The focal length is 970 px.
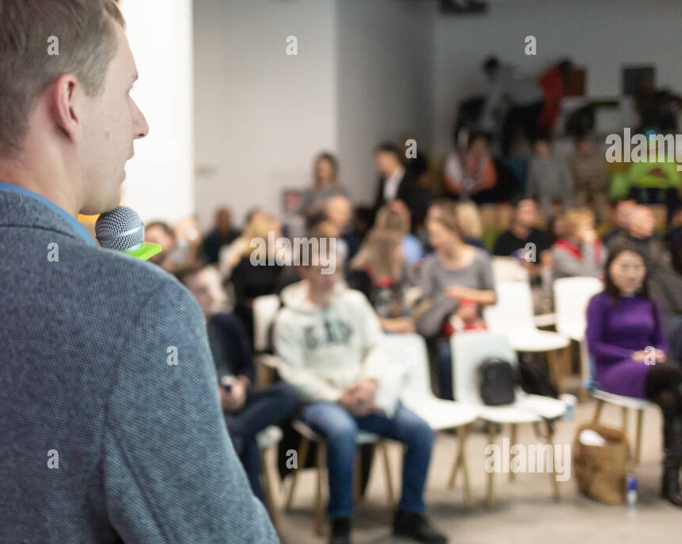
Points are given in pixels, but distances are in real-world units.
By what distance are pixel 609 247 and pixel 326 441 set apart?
1.97 m

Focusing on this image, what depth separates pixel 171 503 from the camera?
70 centimetres

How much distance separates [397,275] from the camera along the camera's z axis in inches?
225

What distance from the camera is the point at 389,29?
35.7 feet

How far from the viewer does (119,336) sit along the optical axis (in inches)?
26.8

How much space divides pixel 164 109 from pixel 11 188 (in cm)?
492

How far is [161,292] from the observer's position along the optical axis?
0.70 meters

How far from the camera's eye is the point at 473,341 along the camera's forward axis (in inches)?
184

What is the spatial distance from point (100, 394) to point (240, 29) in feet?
28.7

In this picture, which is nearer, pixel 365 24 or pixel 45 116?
pixel 45 116

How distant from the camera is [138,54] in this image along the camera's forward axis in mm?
5753

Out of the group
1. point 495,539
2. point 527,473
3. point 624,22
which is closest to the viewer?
point 495,539

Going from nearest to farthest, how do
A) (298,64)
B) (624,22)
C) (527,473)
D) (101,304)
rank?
(101,304) → (527,473) → (298,64) → (624,22)

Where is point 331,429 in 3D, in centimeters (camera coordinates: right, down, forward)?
(-4, 65, 398)

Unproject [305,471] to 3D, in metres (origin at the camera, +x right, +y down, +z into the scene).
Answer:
(-0.17, 0.97, 4.69)

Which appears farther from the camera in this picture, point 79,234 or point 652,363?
point 652,363

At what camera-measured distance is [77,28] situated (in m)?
0.74

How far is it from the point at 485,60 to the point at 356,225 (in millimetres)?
4221

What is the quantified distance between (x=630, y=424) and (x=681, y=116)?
14.3ft

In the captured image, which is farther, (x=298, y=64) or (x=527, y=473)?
(x=298, y=64)

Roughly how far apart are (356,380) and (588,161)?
747 cm

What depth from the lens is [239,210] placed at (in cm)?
923

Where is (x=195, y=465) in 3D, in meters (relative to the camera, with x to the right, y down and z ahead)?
(-0.11, 0.14, 0.70)
